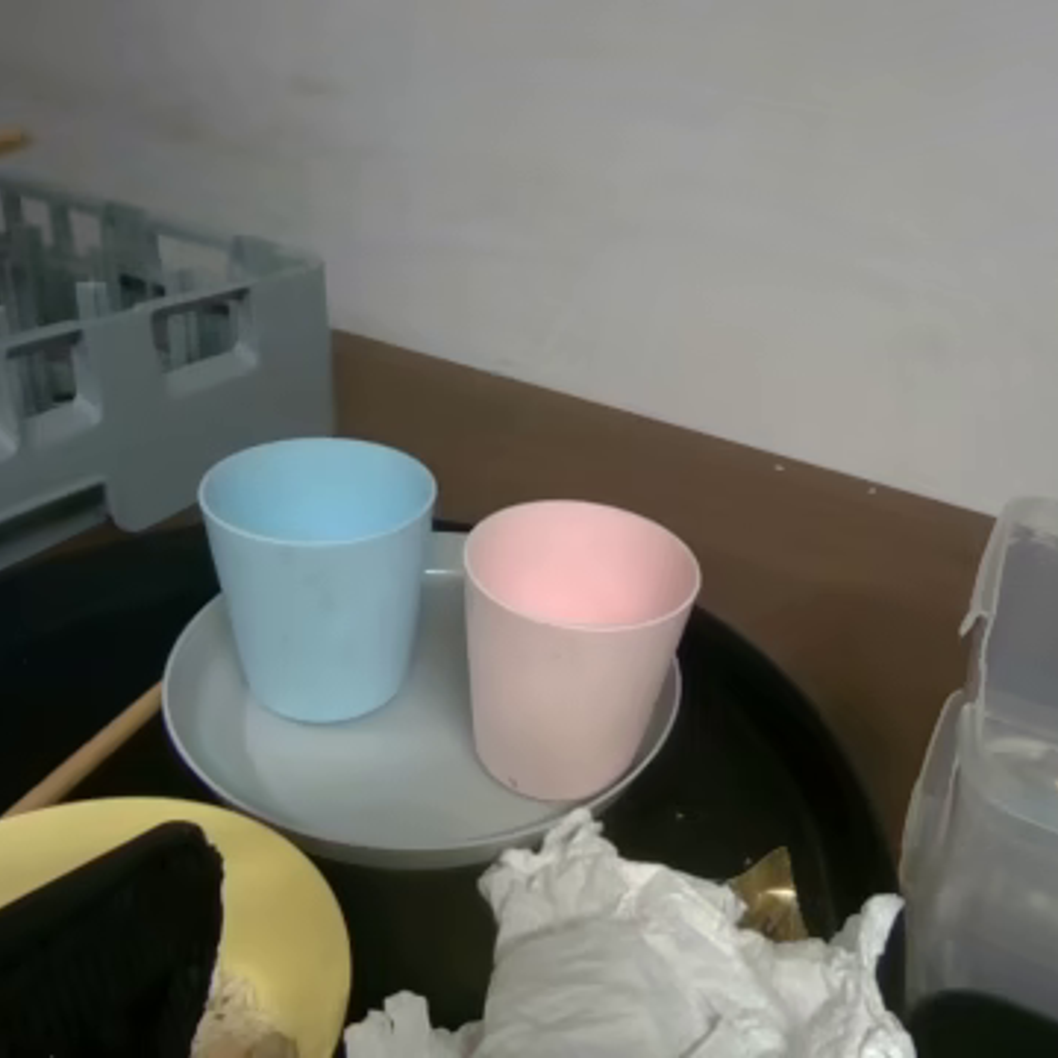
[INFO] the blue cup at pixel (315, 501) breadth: 6cm
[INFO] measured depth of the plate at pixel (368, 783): 33cm
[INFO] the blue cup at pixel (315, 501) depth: 35cm
